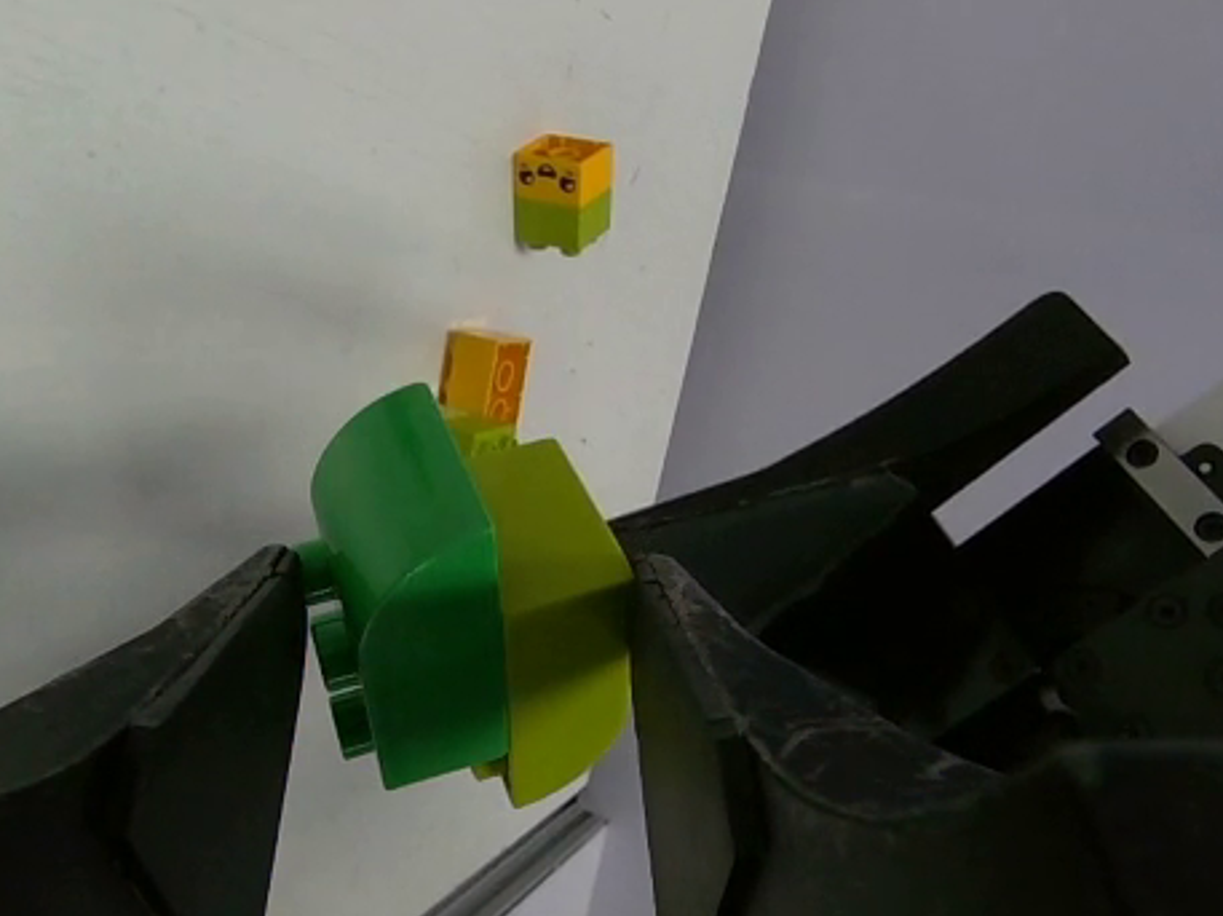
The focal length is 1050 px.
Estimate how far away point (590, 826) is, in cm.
79.9
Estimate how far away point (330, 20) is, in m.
0.32
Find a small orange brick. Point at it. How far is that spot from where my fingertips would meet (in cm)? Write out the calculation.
Where the fingertips would meet: at (466, 578), depth ≈ 14.9 cm
Small orange brick: at (485, 373), depth ≈ 42.5 cm
Forward = object depth − fingertip depth = 42.5 − 14.9 = 27.6 cm
Right of the fingertips ≈ -0.2 cm
Down from the fingertips ≈ -5.2 cm
Total distance = √(forward² + right² + down²) = √(27.6² + (-0.2)² + (-5.2)²) = 28.1 cm
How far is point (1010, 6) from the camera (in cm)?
67.6
